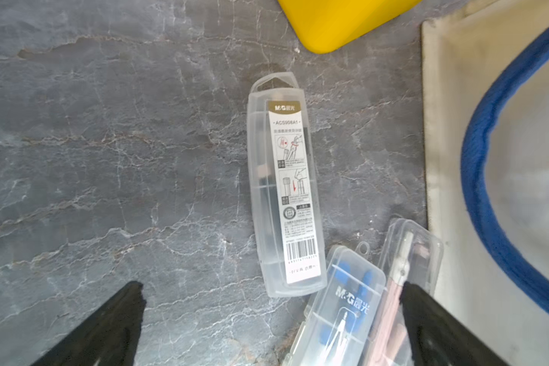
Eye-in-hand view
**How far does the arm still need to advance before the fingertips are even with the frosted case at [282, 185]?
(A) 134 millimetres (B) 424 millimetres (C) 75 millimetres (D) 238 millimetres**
(C) 75 millimetres

